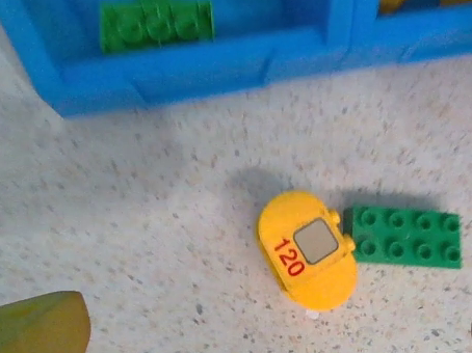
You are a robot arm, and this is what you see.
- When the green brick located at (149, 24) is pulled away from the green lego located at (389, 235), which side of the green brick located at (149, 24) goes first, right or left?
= left
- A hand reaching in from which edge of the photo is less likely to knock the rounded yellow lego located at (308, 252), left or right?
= left
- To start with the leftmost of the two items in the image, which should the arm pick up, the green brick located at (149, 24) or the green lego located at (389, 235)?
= the green brick
